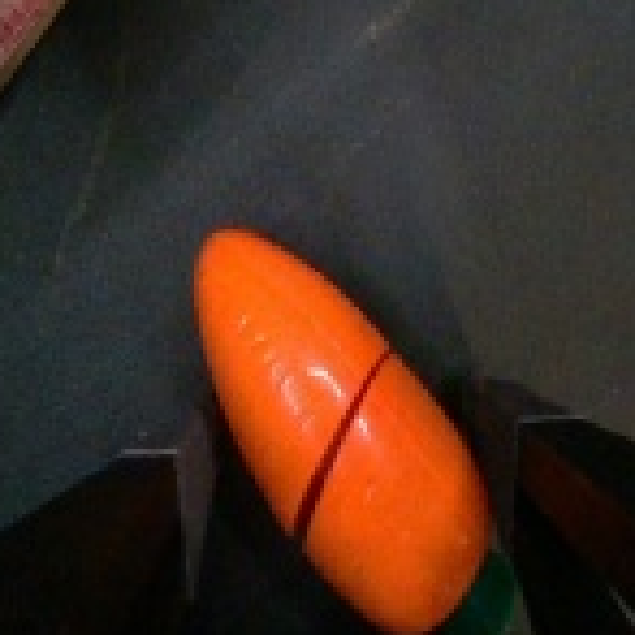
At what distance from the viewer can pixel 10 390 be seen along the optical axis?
0.494ft

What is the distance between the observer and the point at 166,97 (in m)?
0.144

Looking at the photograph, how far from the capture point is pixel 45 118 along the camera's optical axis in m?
0.144

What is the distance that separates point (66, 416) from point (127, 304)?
24mm

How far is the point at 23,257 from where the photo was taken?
0.148m

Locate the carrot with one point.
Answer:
(343, 481)

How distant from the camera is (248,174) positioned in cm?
14.6

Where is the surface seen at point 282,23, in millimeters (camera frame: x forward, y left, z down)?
(143, 7, -47)

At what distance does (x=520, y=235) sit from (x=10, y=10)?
112 mm

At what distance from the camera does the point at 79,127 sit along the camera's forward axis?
0.145 meters

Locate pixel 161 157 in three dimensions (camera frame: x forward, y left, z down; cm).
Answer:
(14.6, 3.3, -2.6)

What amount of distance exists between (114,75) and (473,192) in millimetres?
79

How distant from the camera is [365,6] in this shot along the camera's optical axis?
0.143 m

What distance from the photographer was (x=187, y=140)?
145mm

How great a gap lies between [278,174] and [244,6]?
0.090ft
